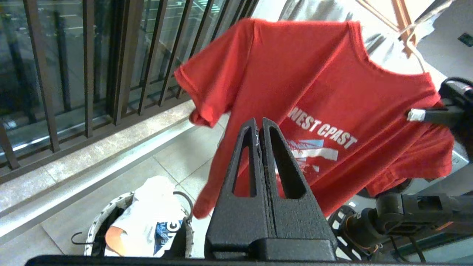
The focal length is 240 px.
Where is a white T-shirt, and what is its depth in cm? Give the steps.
Location: (155, 217)
Edge pixels: (128, 207), (172, 238)
Apparent span = √((172 - 128)² + (238 - 207)²) = 54 px
Actual span ≈ 20.2 cm
Depth = focal length · actual span / apparent span = 240 · 20.2 / 54 = 89.8 cm
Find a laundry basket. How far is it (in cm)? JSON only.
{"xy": [107, 215], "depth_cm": 89.2}
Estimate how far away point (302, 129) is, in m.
0.431
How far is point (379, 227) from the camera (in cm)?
57.5
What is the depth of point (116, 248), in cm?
80.8
